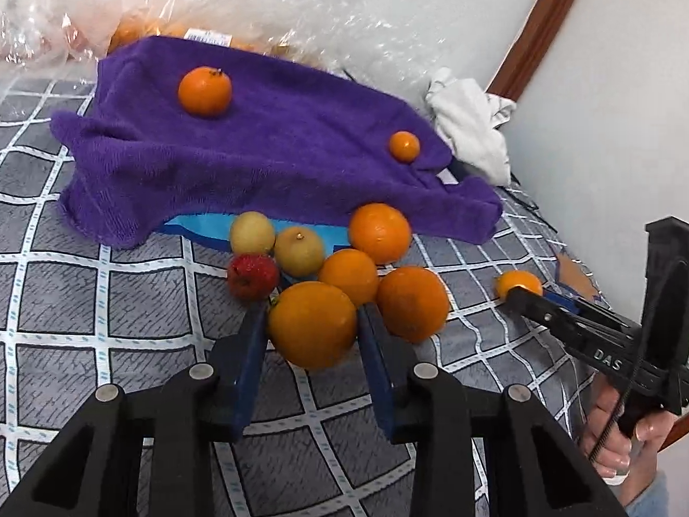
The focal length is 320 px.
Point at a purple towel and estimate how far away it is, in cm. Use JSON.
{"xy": [298, 146], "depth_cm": 25.4}
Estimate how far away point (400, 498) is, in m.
0.097
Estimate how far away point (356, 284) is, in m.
0.149
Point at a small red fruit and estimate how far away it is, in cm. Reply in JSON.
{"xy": [252, 273], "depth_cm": 13.8}
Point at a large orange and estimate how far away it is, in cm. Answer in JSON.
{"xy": [414, 304], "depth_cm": 14.7}
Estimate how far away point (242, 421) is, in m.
0.068
